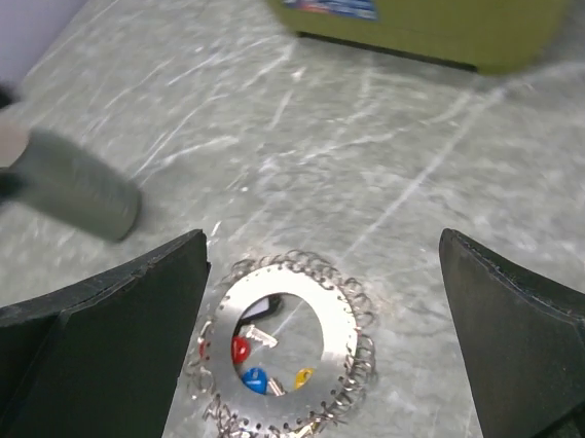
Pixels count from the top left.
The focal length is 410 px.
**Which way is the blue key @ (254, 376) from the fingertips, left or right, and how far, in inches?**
2.6 in to the left

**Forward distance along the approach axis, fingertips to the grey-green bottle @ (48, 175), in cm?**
15.9 cm

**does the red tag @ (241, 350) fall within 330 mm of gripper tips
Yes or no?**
Yes

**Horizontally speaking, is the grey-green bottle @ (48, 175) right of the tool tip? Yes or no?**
No

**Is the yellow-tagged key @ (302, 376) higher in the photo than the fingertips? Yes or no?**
No

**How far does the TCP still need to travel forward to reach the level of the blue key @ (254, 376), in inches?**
0.7 in

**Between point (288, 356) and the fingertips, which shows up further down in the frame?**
Point (288, 356)

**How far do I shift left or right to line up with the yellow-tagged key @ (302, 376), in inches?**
0.9 in to the left

